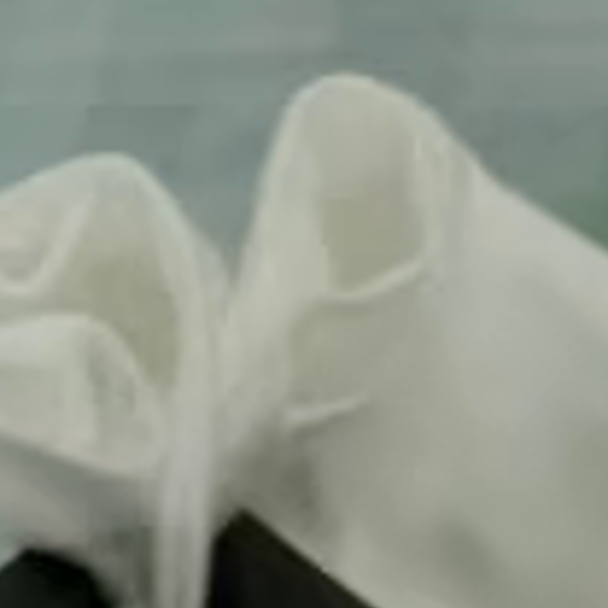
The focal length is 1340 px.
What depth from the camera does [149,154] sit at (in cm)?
35.5

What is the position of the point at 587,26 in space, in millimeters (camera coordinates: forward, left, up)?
(295, -60, 60)

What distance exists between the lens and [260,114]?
1.108 ft

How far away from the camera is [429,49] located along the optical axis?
1.028ft

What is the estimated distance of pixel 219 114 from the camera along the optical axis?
0.344 meters

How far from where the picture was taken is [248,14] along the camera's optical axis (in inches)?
13.63

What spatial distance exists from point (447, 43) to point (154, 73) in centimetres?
8.7

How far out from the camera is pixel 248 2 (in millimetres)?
347

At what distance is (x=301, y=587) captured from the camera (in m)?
0.162

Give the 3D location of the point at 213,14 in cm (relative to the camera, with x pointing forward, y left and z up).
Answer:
(35.3, 2.4, 7.7)

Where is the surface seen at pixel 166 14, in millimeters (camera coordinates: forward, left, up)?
(363, 37, 79)

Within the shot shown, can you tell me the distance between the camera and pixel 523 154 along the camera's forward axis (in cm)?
29.6

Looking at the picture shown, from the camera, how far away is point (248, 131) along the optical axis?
33.9 centimetres
